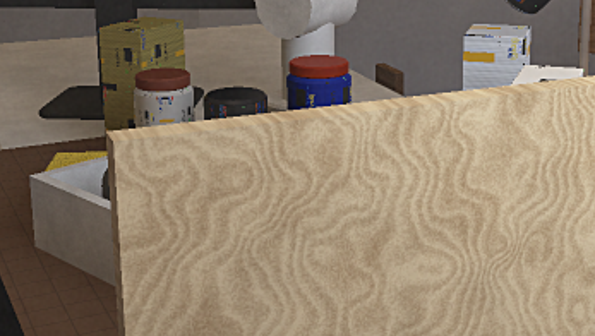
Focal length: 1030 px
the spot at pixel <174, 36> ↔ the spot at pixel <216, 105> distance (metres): 0.22
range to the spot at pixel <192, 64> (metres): 1.87
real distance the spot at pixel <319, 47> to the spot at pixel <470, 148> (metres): 0.83
